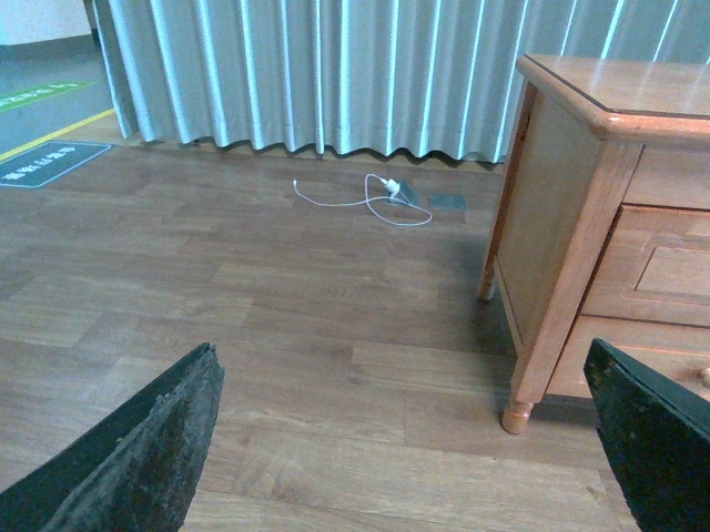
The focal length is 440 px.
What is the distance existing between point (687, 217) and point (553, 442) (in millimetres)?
422

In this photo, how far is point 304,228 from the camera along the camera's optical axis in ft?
4.350

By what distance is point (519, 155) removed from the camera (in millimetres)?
810

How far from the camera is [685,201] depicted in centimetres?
46.3

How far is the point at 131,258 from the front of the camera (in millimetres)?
1150

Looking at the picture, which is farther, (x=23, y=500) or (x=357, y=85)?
(x=357, y=85)

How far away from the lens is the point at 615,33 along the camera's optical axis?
1518 millimetres

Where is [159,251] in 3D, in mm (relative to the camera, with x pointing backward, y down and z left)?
(-1187, -57, 527)

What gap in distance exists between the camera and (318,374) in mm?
841

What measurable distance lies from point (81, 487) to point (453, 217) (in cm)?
143.5

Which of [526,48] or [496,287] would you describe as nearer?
[496,287]

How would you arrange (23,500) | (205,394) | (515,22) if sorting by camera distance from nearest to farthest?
(23,500)
(205,394)
(515,22)

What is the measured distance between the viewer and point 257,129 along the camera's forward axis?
5.948 ft

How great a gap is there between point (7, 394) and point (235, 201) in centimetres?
85.9

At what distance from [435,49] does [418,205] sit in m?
0.614

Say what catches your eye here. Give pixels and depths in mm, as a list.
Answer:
- dresser [577, 222]: 495 mm

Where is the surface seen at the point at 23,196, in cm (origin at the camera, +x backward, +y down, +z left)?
(-143.7, -24.8, 108.5)

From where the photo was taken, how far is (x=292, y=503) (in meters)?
0.624
